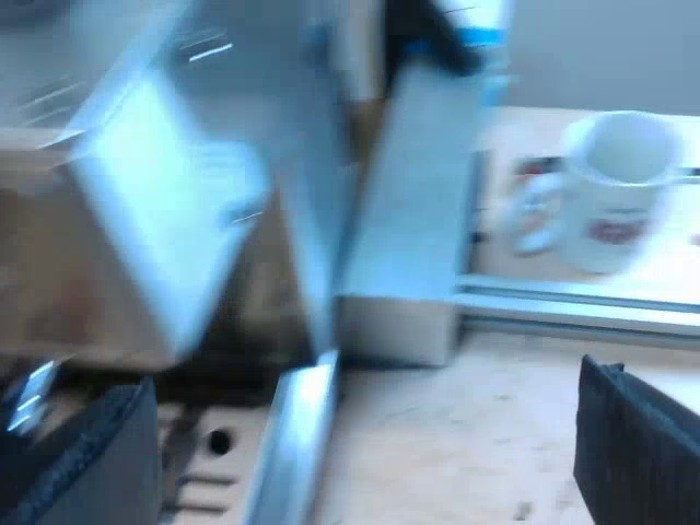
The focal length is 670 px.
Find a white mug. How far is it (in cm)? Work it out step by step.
Location: (618, 166)
Opposite edges: (559, 252), (640, 112)
Size in pixels = √((640 − 559)² + (252 − 112)²) = 162 px
True size ≈ 11.6 cm
Distance = focal length × true size ÷ size in pixels = 670 × 11.6 ÷ 162 = 48.0 cm
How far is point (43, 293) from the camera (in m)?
0.216
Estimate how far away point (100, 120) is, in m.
0.180
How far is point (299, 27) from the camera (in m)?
0.326
